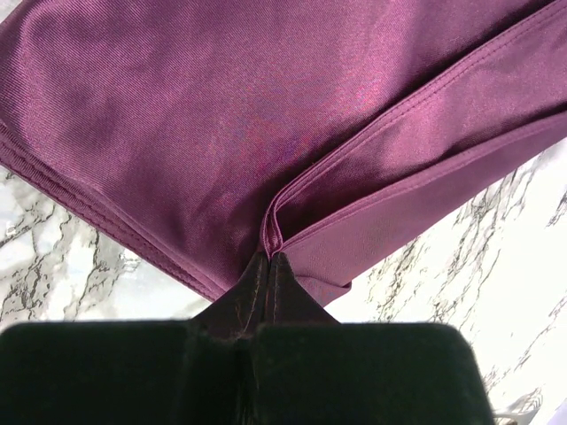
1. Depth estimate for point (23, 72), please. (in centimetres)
11 centimetres
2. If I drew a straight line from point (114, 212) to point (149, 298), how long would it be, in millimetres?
51 millimetres
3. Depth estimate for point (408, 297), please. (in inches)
10 inches
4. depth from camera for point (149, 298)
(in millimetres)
166 millimetres
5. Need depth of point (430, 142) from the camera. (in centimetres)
17 centimetres
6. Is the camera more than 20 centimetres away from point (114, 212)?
no
